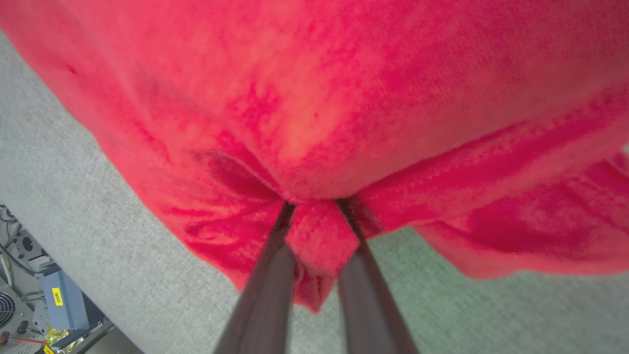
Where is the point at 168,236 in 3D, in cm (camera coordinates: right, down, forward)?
(-6.6, 2.7, 11.3)

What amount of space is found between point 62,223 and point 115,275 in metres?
0.041

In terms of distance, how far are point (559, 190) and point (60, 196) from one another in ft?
0.699

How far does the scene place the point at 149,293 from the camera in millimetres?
127

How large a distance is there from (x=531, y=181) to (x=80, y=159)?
179 mm

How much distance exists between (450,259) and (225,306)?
0.328 feet

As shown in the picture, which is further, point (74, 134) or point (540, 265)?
point (74, 134)

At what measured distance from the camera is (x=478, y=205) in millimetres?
80

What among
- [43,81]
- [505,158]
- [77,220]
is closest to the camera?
[505,158]

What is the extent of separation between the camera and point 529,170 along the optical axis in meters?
0.075

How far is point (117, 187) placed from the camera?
0.111 meters

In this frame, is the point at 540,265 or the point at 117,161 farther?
the point at 117,161

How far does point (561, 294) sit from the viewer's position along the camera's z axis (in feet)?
0.289

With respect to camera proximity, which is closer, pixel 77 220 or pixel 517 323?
pixel 517 323

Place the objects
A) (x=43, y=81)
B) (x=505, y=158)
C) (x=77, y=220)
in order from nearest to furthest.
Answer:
1. (x=505, y=158)
2. (x=43, y=81)
3. (x=77, y=220)

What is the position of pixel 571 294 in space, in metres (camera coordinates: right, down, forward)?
(0.094, 0.043, 0.087)

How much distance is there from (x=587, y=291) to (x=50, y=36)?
0.225 m

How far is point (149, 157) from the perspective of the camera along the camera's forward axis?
9.3cm

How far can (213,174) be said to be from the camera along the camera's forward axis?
91 millimetres

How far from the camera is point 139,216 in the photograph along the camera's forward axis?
11.3 cm

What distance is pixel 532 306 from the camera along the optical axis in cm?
9.0

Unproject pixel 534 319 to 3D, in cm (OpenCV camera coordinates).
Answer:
(8.3, 5.4, 9.1)

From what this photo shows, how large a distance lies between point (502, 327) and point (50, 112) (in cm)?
21.1
